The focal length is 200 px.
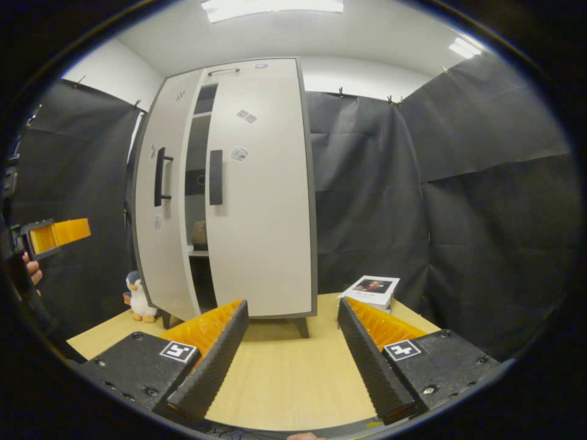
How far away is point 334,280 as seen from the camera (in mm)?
1070

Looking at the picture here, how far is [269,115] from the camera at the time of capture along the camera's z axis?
1.529 feet

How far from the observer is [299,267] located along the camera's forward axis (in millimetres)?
482

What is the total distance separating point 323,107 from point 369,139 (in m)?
0.356

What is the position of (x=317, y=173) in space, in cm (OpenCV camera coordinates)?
(13.0, -28.1, 102.0)

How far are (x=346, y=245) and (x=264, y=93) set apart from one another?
0.922m

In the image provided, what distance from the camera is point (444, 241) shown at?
0.861 meters

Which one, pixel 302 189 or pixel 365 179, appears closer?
pixel 302 189

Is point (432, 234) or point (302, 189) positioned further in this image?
point (432, 234)

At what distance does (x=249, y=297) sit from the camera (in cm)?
45.0

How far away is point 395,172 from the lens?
1.024 meters

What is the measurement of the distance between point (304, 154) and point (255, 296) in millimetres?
431

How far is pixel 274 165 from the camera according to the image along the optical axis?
46.8 centimetres

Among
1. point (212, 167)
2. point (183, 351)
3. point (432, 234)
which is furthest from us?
point (432, 234)

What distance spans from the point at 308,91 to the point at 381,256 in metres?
1.268

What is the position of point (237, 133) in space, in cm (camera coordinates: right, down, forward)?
(-14.4, -25.8, 45.2)

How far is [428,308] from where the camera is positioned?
0.946m

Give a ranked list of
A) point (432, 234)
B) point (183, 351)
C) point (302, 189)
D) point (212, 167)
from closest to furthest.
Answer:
point (183, 351), point (212, 167), point (302, 189), point (432, 234)

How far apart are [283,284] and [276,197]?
0.815 feet

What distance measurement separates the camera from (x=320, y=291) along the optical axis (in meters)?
1.073

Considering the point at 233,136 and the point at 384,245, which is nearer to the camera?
the point at 233,136

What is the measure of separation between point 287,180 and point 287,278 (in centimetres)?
27.9

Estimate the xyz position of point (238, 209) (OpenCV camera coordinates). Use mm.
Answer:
(-129, -28, 451)
